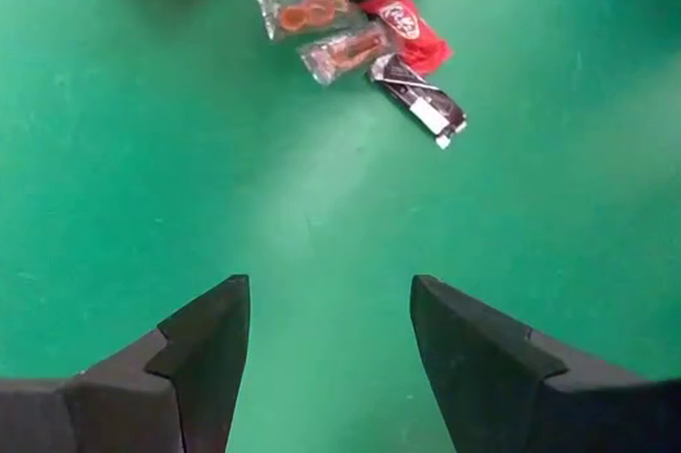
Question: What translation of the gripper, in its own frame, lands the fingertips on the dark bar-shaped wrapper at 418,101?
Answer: Right 8.3 cm; up 3.4 cm; forward 24.3 cm.

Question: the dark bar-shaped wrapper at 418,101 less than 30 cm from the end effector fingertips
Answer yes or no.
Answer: Yes.

